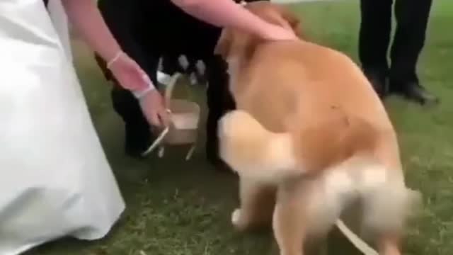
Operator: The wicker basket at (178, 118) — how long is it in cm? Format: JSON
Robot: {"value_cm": 30}
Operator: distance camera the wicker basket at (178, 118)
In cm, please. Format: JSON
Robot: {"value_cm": 483}
